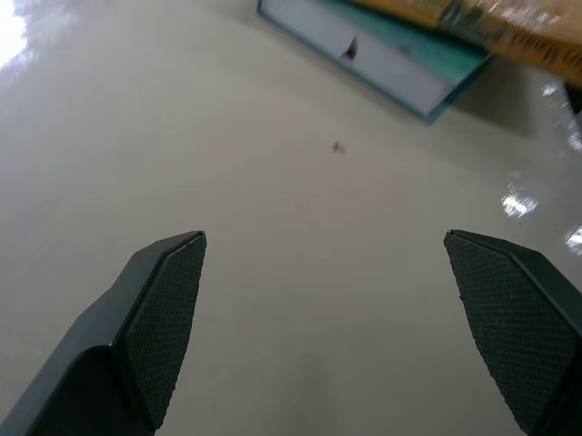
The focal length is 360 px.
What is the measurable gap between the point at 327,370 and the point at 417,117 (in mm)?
184

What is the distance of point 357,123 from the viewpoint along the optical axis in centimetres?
22.4

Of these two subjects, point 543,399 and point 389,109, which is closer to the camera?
point 543,399

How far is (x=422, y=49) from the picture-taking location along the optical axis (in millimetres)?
235

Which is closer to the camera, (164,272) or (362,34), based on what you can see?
(164,272)

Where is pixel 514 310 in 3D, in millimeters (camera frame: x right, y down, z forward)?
(46, 19, 72)

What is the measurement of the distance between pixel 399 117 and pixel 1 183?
219 mm

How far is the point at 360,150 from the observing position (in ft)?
0.689

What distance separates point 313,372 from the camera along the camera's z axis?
0.120 meters

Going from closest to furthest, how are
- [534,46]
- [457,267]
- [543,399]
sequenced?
[543,399] < [457,267] < [534,46]

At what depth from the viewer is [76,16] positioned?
22.3cm

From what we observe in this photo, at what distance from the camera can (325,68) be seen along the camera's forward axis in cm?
25.1

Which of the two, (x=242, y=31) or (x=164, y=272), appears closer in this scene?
(x=164, y=272)

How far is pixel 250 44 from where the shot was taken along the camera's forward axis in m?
0.247

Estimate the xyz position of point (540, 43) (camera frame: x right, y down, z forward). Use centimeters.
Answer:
(14.8, -10.5, 21.0)

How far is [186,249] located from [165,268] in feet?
0.044

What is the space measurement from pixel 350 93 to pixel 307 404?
19.6cm

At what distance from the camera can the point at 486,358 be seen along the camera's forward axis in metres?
0.082

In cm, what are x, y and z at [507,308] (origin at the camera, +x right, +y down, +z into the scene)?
(4.6, 1.9, 7.4)

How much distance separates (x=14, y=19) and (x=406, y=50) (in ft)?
0.785

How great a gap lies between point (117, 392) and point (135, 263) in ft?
0.081

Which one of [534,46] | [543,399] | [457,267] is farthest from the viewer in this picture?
[534,46]

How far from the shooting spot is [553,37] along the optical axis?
0.677 feet
